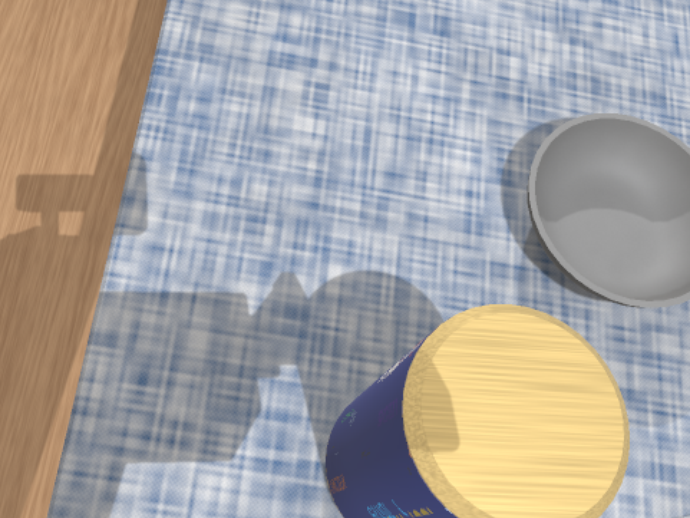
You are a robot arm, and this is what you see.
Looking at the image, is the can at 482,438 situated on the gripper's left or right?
Right

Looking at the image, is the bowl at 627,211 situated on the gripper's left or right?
Right

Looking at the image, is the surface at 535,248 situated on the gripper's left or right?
Right

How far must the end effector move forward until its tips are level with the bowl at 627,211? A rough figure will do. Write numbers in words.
Thirty centimetres

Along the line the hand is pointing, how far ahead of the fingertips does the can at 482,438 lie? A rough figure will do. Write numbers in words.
Twelve centimetres

